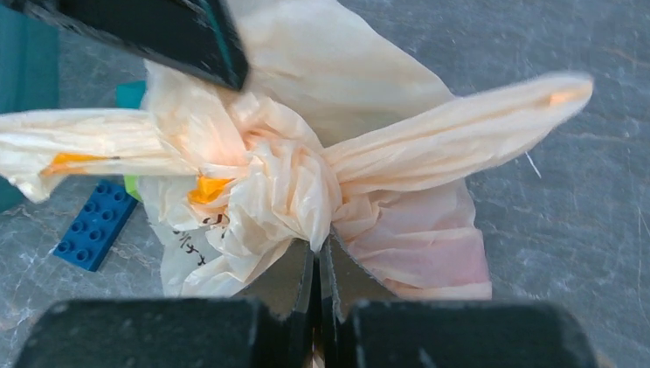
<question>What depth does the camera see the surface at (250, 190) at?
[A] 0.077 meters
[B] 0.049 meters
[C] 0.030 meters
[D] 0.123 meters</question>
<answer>[D]</answer>
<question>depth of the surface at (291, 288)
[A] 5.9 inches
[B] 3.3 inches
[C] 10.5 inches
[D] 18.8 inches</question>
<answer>[B]</answer>
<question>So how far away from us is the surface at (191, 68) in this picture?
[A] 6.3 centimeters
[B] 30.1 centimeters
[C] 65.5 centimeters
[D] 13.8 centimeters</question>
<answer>[D]</answer>
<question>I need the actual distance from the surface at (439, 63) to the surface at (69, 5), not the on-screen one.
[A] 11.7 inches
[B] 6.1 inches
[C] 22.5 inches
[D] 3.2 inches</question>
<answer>[A]</answer>
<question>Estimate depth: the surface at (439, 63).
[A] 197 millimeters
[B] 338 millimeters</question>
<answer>[B]</answer>
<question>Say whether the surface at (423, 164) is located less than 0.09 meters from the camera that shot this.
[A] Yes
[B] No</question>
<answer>[B]</answer>
